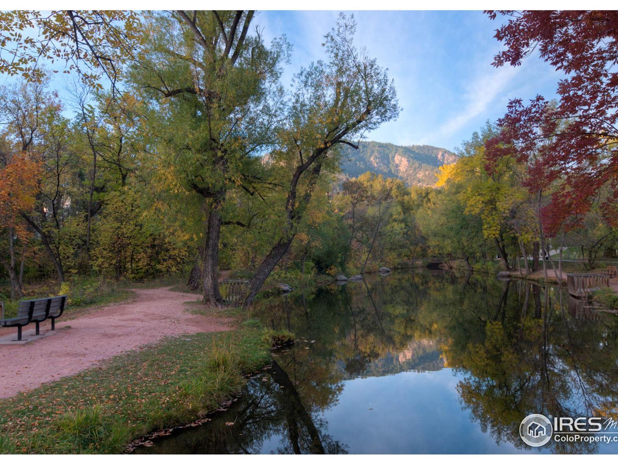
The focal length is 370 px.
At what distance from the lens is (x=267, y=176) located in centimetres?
1135

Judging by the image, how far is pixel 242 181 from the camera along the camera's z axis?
1111 cm

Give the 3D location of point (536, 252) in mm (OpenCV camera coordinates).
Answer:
(14574, 1354, 23225)

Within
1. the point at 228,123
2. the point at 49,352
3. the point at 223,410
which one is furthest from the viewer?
the point at 228,123

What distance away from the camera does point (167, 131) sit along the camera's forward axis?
31.4ft

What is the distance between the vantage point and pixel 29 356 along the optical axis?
5964 millimetres

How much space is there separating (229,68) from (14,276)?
10.7 meters

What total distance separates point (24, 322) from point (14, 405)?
10.8 ft

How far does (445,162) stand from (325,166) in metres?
31.9

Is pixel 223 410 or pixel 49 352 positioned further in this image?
pixel 49 352

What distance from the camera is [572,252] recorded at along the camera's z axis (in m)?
27.4

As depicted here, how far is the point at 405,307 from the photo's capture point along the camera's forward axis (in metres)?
14.2

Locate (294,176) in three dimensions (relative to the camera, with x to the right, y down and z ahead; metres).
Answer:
(-0.44, -1.67, 10.98)

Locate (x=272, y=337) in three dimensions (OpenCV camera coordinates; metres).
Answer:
(-0.82, 2.41, 8.31)

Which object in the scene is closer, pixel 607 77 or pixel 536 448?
pixel 536 448

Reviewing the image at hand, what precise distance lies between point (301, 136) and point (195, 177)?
3.28 m

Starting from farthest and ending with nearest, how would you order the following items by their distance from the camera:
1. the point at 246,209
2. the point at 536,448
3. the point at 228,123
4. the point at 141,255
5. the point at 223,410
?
the point at 141,255 > the point at 246,209 > the point at 228,123 > the point at 223,410 > the point at 536,448

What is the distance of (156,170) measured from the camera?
10.1m

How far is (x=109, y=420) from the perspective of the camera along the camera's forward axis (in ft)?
12.5

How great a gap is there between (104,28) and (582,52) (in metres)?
6.64

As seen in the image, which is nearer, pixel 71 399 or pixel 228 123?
pixel 71 399

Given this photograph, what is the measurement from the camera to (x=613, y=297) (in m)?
11.3

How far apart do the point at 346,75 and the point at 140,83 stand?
5875 mm
